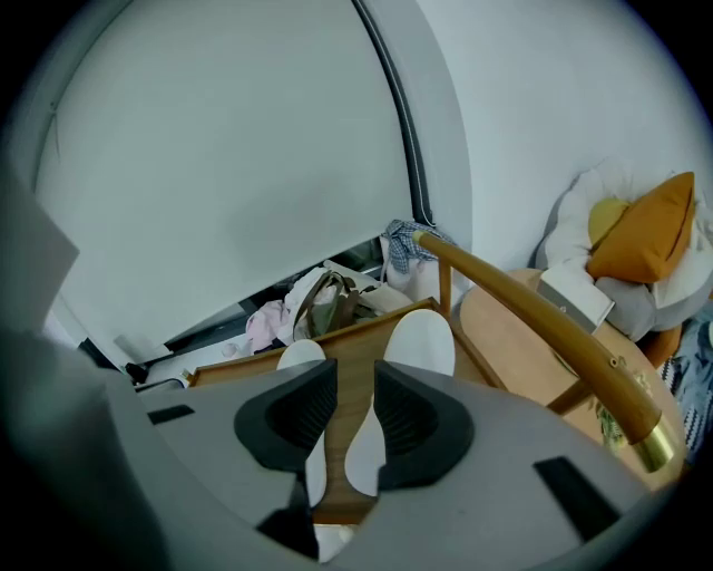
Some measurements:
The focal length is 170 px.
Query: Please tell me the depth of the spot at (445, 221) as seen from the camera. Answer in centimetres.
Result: About 54.2 cm
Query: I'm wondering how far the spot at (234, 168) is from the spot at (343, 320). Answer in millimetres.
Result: About 609 mm
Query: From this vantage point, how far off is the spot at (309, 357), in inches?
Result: About 11.1 in
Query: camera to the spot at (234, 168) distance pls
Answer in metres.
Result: About 0.415 m
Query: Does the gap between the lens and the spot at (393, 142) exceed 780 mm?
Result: No
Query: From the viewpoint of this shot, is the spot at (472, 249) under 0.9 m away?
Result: Yes
